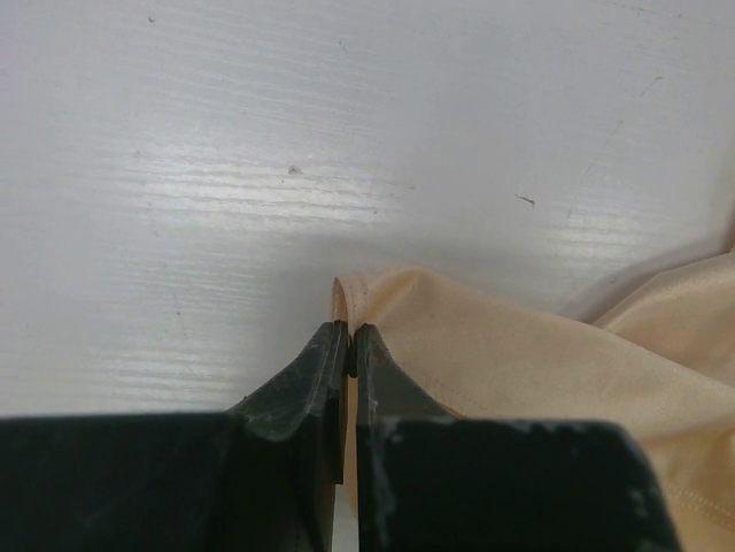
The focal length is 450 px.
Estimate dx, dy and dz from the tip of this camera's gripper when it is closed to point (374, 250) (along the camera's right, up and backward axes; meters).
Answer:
(0.005, 0.028, -0.020)

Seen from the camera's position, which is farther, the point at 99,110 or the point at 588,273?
the point at 588,273

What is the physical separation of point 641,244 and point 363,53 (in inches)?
5.27

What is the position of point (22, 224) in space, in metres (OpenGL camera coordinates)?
(-0.121, 0.019, -0.153)

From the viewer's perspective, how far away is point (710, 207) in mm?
186

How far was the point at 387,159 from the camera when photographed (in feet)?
0.548

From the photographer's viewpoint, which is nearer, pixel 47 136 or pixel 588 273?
pixel 47 136

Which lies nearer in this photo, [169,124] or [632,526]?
[632,526]

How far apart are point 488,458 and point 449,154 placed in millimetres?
152

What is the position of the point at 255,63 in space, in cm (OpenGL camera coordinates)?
(-4.2, 7.7, -15.8)

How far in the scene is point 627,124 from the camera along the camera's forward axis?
178 millimetres

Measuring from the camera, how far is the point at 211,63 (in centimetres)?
15.7

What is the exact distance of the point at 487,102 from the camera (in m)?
0.170

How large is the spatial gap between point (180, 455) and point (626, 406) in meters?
0.193

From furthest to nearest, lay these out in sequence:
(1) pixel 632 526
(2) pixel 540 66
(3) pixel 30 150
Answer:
(2) pixel 540 66, (3) pixel 30 150, (1) pixel 632 526

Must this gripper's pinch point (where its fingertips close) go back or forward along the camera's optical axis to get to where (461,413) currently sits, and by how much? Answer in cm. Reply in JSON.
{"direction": "forward", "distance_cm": 2.9}

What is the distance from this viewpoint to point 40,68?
15.0cm

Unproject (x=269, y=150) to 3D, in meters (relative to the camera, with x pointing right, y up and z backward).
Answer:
(-0.037, 0.047, -0.161)

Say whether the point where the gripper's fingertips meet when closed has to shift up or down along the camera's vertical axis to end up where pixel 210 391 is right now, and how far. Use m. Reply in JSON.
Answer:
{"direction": "down", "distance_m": 0.025}

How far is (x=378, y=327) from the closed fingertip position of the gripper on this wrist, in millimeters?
19

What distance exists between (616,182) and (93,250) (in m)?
0.199

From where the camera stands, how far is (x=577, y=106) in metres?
0.175

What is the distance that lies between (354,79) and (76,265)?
119 mm

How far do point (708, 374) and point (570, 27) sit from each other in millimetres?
154

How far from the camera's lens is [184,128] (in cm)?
15.7

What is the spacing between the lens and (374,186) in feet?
0.549

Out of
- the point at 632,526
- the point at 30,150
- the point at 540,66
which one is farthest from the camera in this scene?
the point at 540,66
